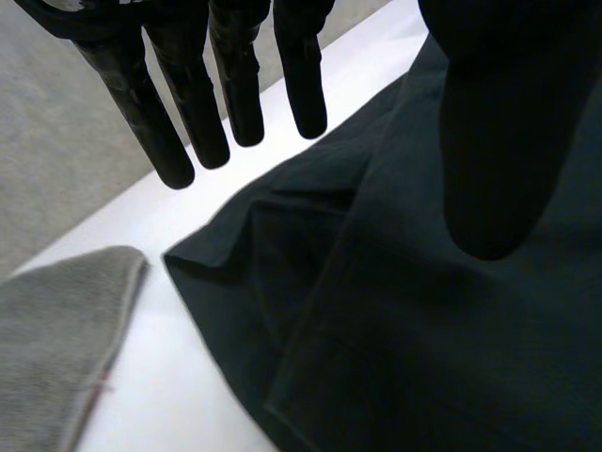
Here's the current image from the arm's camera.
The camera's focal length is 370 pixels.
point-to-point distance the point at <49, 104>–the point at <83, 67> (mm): 70
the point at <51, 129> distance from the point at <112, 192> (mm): 118
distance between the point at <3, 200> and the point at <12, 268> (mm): 101
